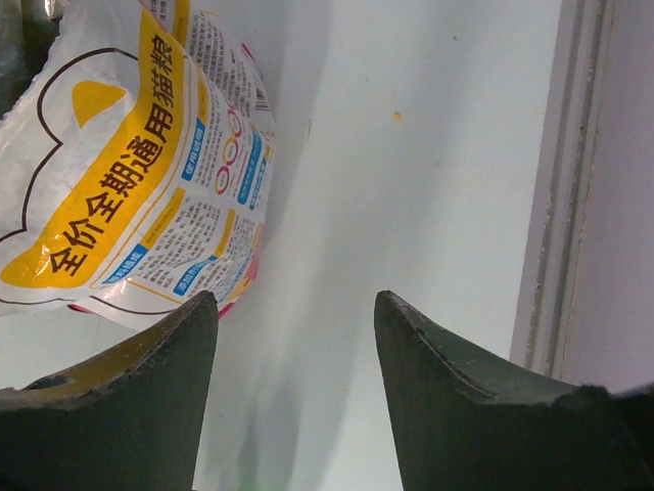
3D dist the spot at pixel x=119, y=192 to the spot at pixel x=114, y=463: 0.171 metres
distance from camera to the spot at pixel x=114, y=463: 0.066 metres
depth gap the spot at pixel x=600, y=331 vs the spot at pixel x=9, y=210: 0.283 metres
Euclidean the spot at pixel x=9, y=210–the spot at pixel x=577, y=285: 0.533 metres
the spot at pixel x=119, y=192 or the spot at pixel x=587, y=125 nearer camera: the spot at pixel x=119, y=192
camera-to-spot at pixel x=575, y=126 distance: 0.501 metres
